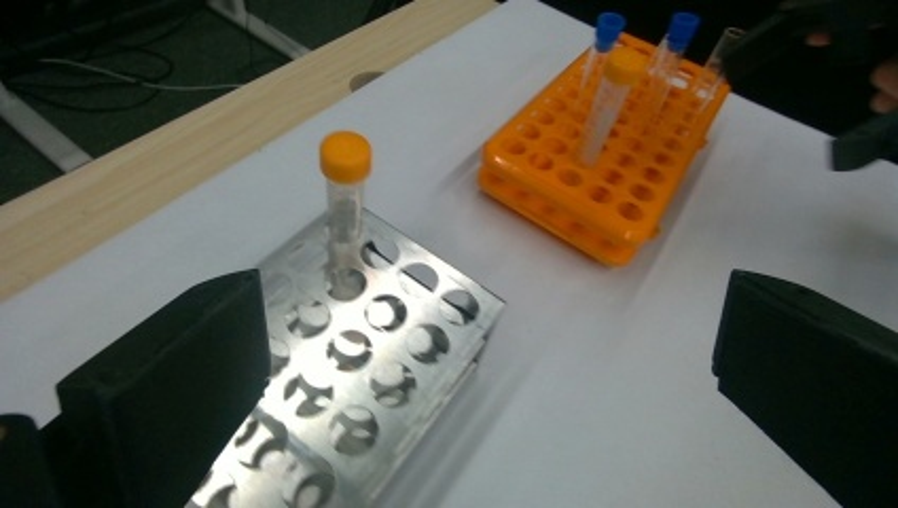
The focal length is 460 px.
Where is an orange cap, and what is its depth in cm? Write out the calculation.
Position in the image: (344, 144)
Edge pixels: (320, 157), (371, 157)
Size in the image = 371 − 320 = 51 px
Real size ≈ 2.0 cm
Depth = focal length × real size / size in the image = 460 × 2.0 / 51 = 18.0 cm
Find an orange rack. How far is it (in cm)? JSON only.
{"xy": [596, 206], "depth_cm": 29.4}
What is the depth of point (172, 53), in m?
1.487
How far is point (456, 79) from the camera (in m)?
0.440
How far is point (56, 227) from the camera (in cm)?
31.6
